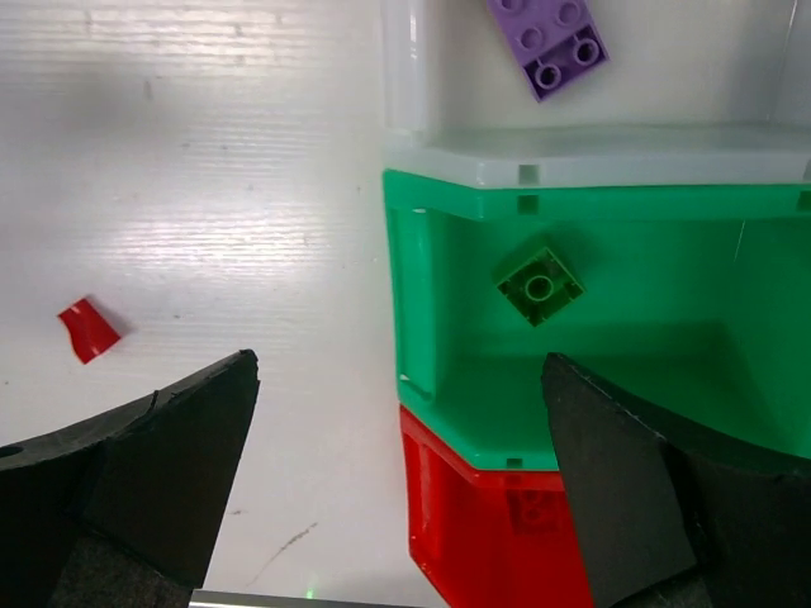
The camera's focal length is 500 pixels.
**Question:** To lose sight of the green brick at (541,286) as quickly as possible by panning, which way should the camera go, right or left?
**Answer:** left

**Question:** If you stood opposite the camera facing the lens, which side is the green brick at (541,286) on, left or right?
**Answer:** left

